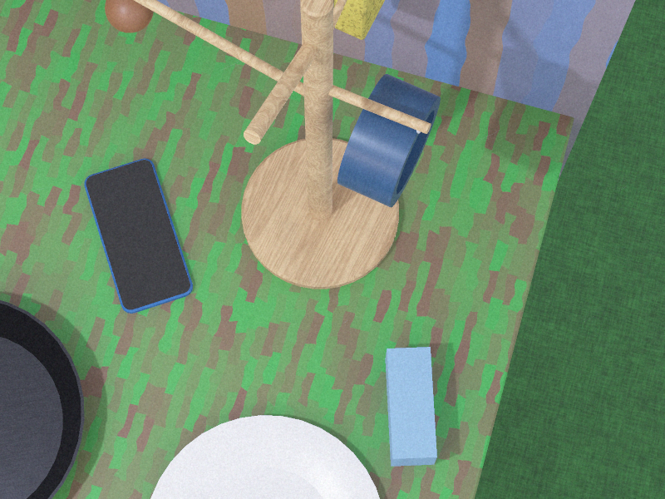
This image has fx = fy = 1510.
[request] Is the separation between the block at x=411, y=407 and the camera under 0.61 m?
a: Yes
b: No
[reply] b
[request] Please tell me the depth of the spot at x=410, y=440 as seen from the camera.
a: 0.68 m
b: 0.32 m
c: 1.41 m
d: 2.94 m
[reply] c
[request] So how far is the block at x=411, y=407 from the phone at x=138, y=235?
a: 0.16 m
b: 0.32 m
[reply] b
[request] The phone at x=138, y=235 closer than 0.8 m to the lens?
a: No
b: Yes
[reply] a
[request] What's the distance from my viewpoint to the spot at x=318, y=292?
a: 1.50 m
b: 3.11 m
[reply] a
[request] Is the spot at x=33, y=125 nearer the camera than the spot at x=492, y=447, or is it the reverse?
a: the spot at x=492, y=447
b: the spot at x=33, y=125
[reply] b
